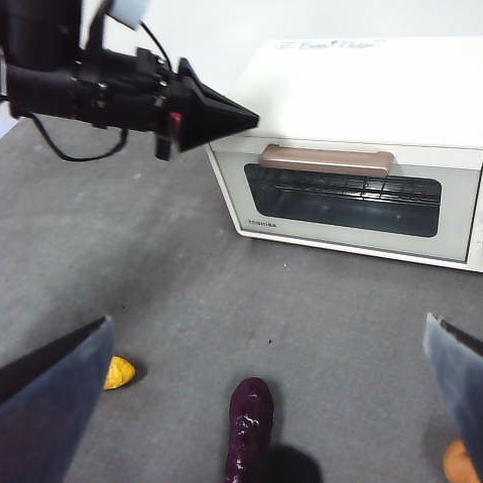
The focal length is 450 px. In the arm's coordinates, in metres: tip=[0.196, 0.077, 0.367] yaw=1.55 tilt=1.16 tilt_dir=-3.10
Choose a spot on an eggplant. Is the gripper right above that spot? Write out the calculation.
Eggplant: at (248, 424)
Going straight down, the gripper lands: below the picture
Gap right in the picture ~ -0.067 m
Gap up in the picture ~ 0.111 m
Picture right, in the arm's axes = (cos(yaw), sin(yaw)) = (cos(1.55), sin(1.55)) = (0.021, 1.000)
Picture up, in the arm's axes = (-sin(yaw), cos(yaw)) = (-1.000, 0.021)
Move = gap right * picture right + gap up * picture up = -0.067 * (0.021, 1.000) + 0.111 * (-1.000, 0.021) = (-0.112, -0.065) m
Target = tip + move = (0.196, 0.077) + (-0.112, -0.065) = (0.084, 0.012) m
Length of the move = sqrt((-0.112)**2 + (-0.065)**2) = 0.129 m
Lined up (within 0.02 m)? 0.129 >= 0.02, so no
